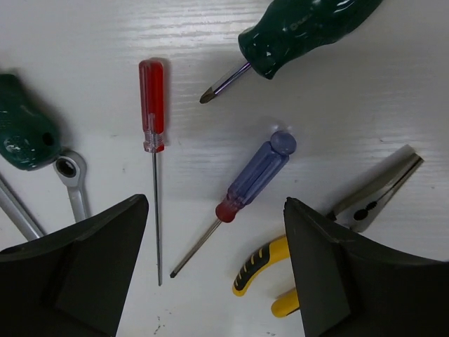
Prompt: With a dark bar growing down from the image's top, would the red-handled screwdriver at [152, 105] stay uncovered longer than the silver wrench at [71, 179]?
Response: no

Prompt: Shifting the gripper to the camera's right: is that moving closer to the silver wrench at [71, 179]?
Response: no

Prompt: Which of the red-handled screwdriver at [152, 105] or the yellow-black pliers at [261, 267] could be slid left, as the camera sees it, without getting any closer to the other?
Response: the red-handled screwdriver

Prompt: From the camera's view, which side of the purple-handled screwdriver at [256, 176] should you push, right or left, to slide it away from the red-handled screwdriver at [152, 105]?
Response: left

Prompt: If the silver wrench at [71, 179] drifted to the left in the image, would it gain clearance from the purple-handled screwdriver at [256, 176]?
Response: yes

